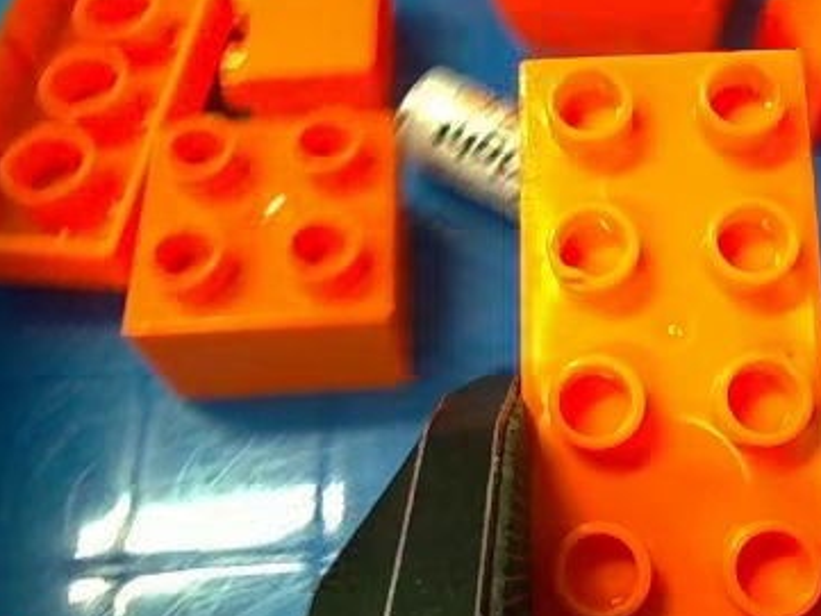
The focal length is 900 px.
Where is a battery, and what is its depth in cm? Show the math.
Location: (458, 132)
Endpoints: (446, 182), (492, 91)
Size in the image = √((492 - 446)² + (182 - 91)²) = 102 px
Actual size ≈ 1.4 cm
Distance from the camera = focal length × actual size / size in the image = 900 × 1.4 / 102 = 12.4 cm
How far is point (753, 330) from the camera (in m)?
0.094
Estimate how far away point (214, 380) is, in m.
0.117
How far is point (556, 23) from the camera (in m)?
0.131
